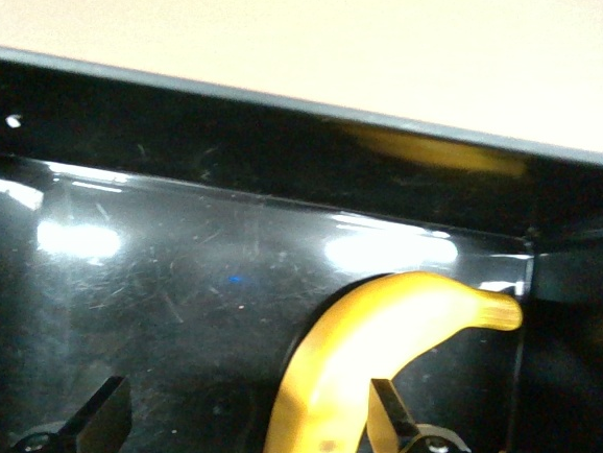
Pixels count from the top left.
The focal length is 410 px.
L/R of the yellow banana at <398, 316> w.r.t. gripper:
right
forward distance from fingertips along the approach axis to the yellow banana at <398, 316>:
13 mm
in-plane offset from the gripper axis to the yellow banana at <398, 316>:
right: 63 mm, up: 32 mm
